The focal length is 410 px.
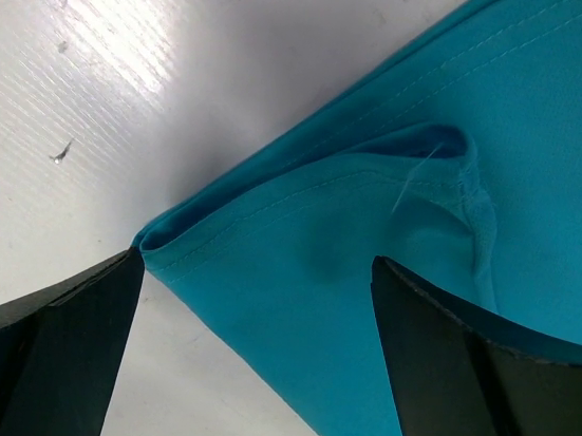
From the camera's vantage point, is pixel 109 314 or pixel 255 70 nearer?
pixel 109 314

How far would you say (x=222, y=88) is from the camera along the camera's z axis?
14.3cm

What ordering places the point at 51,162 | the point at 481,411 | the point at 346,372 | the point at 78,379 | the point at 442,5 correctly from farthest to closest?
the point at 346,372, the point at 51,162, the point at 442,5, the point at 78,379, the point at 481,411

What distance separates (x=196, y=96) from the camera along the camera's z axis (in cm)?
14.4

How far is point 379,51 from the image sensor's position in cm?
13.7

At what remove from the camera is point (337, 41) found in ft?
0.443

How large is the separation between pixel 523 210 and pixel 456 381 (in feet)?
0.364

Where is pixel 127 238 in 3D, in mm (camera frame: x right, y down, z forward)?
(-72, 9, 178)

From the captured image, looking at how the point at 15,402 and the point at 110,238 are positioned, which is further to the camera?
the point at 110,238

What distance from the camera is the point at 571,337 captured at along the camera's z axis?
208 mm

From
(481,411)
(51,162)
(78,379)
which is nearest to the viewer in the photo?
(481,411)

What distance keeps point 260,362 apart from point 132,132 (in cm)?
13.0

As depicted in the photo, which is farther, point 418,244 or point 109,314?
point 418,244

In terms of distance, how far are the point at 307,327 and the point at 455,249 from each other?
76mm

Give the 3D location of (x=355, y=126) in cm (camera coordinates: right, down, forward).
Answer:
(2.3, -3.3, 14.9)

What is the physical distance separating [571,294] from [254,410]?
0.179 metres

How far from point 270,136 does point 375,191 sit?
0.045 meters

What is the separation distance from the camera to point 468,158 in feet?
0.483

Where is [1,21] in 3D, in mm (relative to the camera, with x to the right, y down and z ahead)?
(-96, -65, 130)

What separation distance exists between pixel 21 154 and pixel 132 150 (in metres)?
0.045

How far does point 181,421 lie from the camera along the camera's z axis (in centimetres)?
25.4

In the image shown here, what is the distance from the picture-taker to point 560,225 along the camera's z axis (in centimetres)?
17.3

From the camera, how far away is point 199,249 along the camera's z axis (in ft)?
0.561
